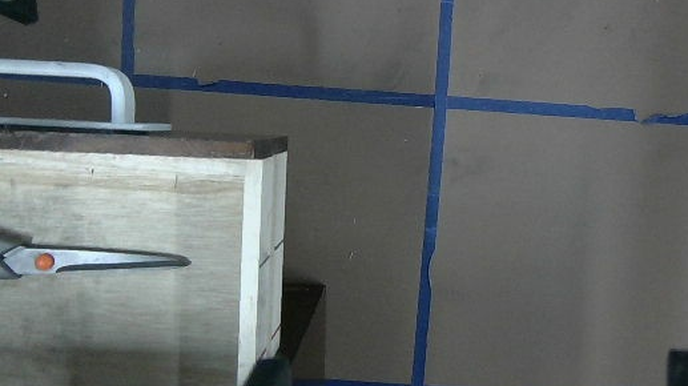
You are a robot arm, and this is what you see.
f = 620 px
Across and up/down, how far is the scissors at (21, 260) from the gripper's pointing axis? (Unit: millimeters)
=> 252 millimeters to the left; 31 millimeters down
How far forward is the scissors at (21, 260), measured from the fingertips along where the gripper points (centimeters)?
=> 20 centimeters
